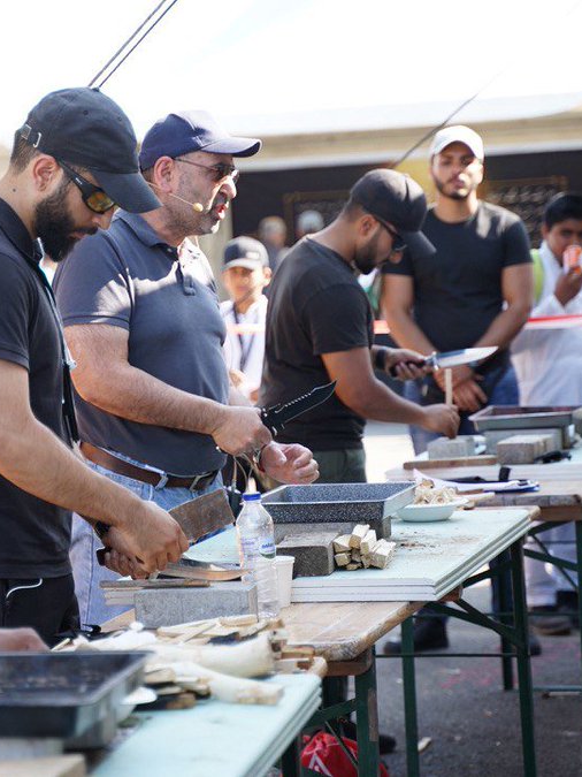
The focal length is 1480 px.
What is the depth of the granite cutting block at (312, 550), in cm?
329.1
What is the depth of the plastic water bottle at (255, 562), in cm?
297.3
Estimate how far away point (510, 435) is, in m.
5.457
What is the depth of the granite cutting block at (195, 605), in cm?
287.5
